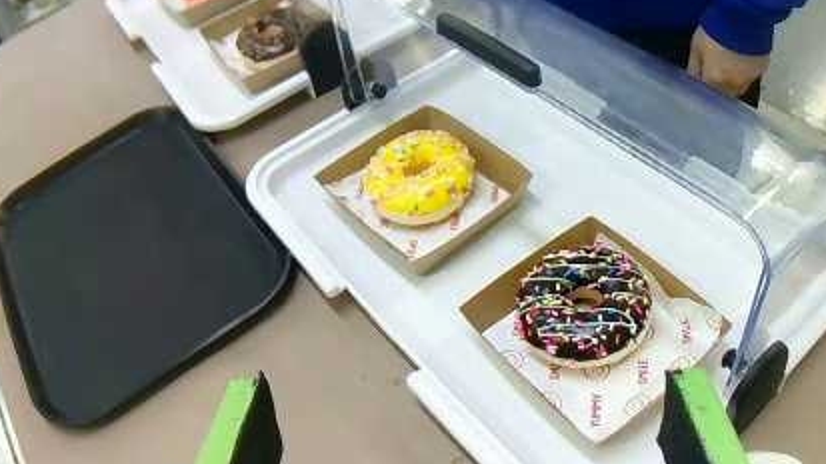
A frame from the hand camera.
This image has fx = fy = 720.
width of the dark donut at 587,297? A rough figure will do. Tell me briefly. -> 0.09 m or so.
